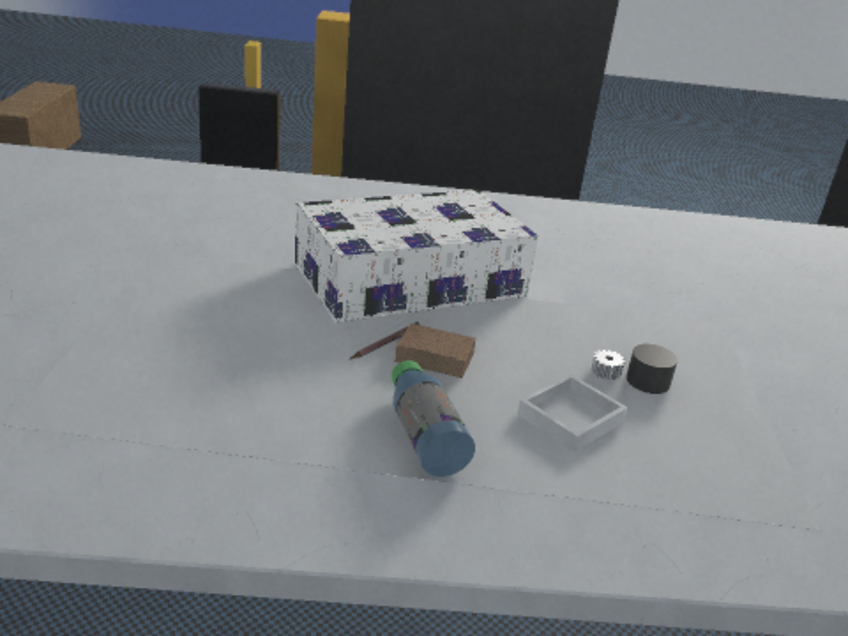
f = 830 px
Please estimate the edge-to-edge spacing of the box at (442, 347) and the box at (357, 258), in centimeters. 6
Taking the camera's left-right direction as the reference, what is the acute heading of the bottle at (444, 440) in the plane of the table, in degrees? 72
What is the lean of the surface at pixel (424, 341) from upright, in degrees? 88
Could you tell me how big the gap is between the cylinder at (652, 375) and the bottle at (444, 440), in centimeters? 22
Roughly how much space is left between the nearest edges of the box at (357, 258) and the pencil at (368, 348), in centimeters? 3
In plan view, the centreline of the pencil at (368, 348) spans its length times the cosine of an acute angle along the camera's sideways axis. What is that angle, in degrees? 50
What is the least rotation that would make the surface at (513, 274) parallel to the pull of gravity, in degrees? 0
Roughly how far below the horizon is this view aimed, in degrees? 29
